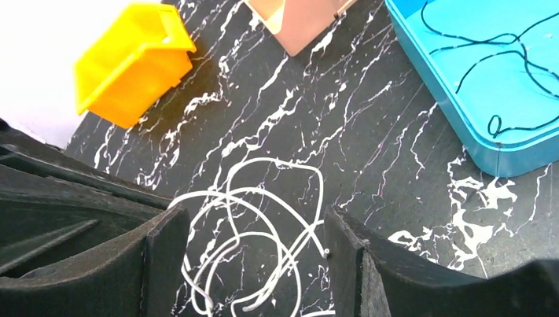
How long would a straight line from the spot at pixel x=386, y=300 to the spot at pixel x=332, y=121 be, in millimetres?
281 mm

From the camera, how far is the spot at pixel x=75, y=10, in millimetres?
599 mm

If you measured straight from the spot at pixel x=496, y=188 to the spot at pixel x=215, y=84 with a ruler, what would you get, in millimetres?
340 mm

what is distance of the spot at pixel x=433, y=36 to the camera
(in millimetres)
319 mm

what is distance of the spot at pixel x=215, y=84 to the camera
(in millimetres)
455 mm

